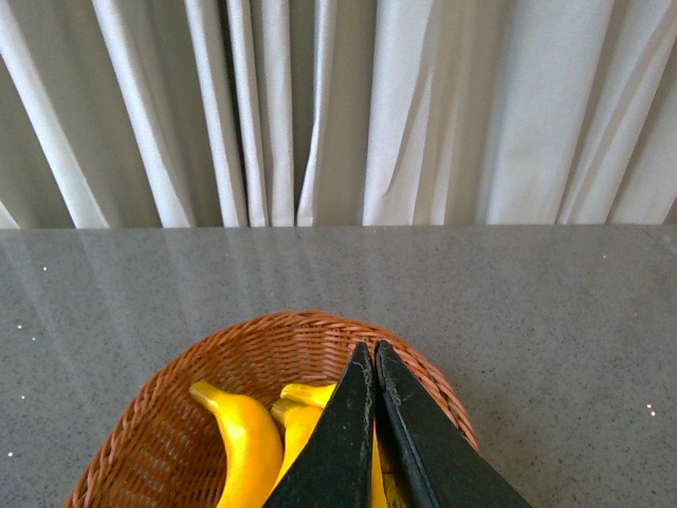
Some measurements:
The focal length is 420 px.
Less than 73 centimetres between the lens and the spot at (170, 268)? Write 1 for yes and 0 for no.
1
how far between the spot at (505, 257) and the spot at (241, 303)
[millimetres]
About 352 millimetres
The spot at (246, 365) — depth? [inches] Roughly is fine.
About 14 inches
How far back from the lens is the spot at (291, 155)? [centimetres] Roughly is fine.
About 59 centimetres
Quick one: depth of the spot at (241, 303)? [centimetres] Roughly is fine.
About 50 centimetres
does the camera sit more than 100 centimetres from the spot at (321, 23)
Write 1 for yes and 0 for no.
0
